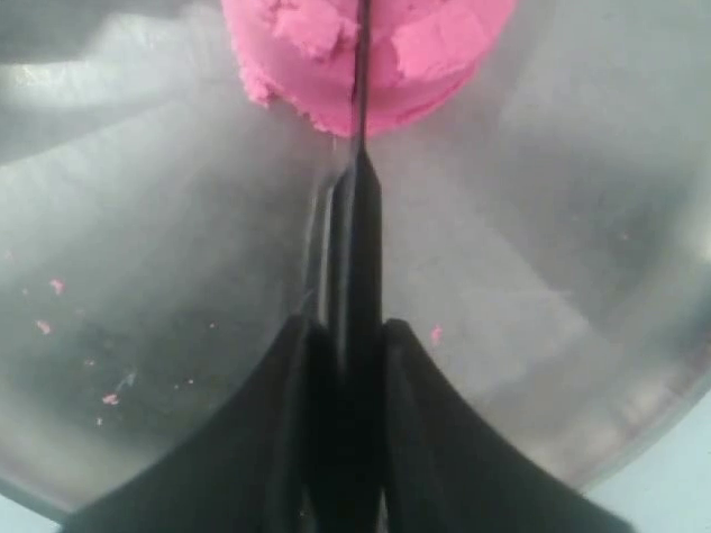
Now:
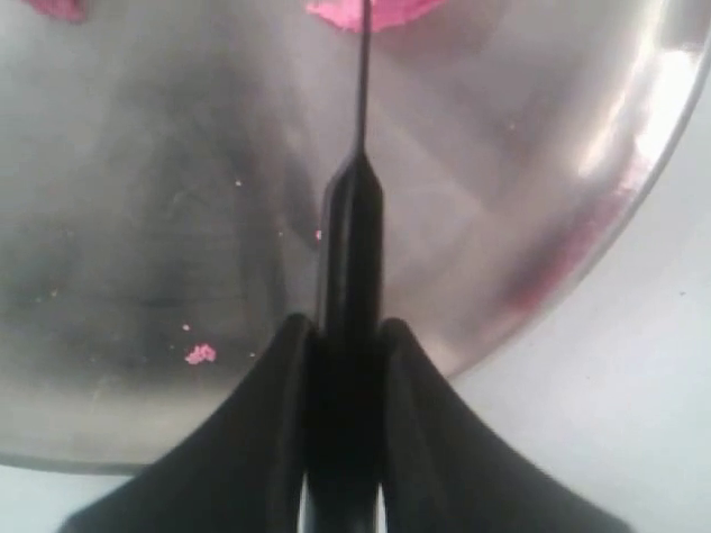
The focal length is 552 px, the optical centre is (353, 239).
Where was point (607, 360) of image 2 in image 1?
out of view
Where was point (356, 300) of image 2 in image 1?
moved
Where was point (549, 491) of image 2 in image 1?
on the gripper
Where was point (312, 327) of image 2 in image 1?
on the gripper
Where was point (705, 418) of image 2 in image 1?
out of view
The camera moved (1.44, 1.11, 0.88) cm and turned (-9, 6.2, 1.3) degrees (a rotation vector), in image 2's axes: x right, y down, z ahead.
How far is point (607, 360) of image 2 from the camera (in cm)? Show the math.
Match in image 1: out of view, so can't triangulate
Depth by eye ≈ 16.5 cm
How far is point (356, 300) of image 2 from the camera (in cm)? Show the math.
Match in image 1: it moved, so can't triangulate
Depth by eye ≈ 10.8 cm
